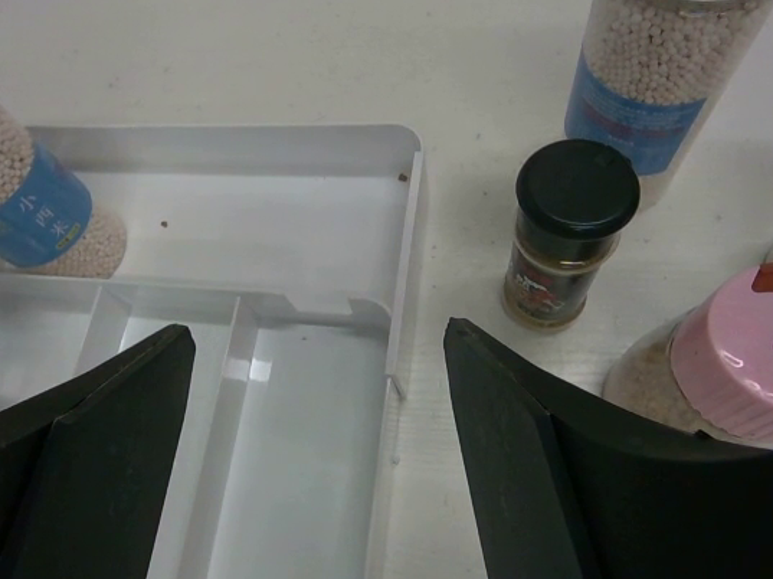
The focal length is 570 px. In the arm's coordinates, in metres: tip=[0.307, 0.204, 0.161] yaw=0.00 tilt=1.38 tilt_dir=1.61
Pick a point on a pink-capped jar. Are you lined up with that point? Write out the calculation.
Pink-capped jar: pixel (713, 372)
Going straight down, the gripper lands at: (382, 428)
Offset right in the image: about 0.109 m
Offset up in the image: about -0.005 m (as if seen from straight overhead; perspective puts the point's pixel above the landing spot)
Image right, in the arm's axes = (cos(yaw), sin(yaw)) = (cos(0.00), sin(0.00)) = (1.000, 0.000)
Image up, in the arm's axes = (-sin(yaw), cos(yaw)) = (0.000, 1.000)
Move = offset right * image right + offset up * image up = 0.109 * (1.000, 0.000) + (-0.005) * (0.000, 1.000) = (0.109, -0.005) m
Target = tip + move = (0.307, 0.204) + (0.109, -0.005) = (0.416, 0.199) m
Distance to move = sqrt(0.109^2 + (-0.005)^2) = 0.109 m
Lined up (within 0.02 m)? 0.109 >= 0.02, so no
